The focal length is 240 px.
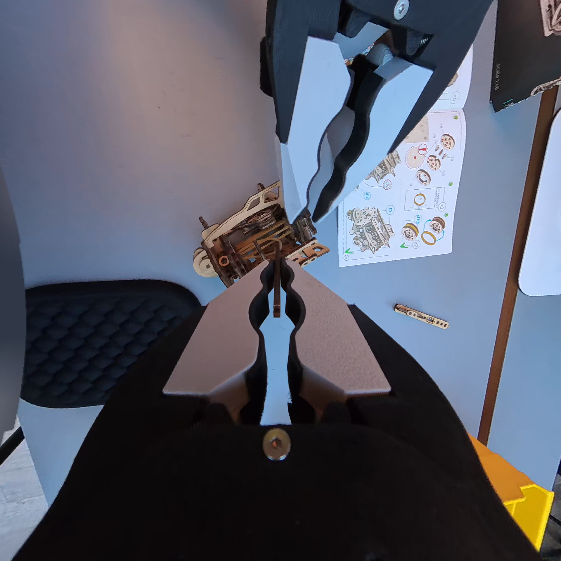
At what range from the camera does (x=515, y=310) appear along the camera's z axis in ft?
1.044

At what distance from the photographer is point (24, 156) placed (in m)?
0.200

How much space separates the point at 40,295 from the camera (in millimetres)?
209

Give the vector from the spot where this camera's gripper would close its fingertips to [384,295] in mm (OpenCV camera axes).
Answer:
(128, 32, 131)

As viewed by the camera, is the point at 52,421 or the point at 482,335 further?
the point at 482,335

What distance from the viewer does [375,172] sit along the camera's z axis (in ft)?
0.799

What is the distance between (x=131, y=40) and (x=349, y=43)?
0.194 metres

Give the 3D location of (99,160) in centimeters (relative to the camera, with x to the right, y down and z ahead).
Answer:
(-16.1, -10.7, 20.9)

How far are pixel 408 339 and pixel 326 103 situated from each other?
0.288m

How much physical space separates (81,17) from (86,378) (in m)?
0.309

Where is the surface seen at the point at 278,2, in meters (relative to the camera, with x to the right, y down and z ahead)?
(-0.001, -0.098, 0.083)

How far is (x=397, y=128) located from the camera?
5.13 inches

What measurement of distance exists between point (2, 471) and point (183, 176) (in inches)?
65.17

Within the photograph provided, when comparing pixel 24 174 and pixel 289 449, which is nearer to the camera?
pixel 289 449

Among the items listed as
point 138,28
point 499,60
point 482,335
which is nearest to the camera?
point 138,28

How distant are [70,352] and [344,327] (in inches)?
10.58

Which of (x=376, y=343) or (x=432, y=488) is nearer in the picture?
(x=432, y=488)

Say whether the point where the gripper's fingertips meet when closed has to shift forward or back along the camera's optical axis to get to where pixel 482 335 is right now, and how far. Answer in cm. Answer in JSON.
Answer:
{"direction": "forward", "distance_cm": 16.6}

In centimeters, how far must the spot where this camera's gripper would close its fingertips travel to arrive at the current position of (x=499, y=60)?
31.4

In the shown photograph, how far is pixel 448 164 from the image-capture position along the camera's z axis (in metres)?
0.254

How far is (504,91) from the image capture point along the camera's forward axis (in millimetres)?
236

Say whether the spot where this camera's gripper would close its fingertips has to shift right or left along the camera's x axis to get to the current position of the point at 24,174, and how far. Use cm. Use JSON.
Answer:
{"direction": "left", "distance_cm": 21.8}

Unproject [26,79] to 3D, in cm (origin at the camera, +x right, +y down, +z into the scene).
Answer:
(-20.4, -16.1, 18.9)

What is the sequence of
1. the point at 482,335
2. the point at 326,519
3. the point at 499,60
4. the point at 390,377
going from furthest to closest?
the point at 482,335
the point at 499,60
the point at 390,377
the point at 326,519

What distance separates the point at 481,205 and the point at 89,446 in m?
0.378

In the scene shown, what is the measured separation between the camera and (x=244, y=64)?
0.210 meters

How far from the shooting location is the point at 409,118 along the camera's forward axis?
12.8 centimetres
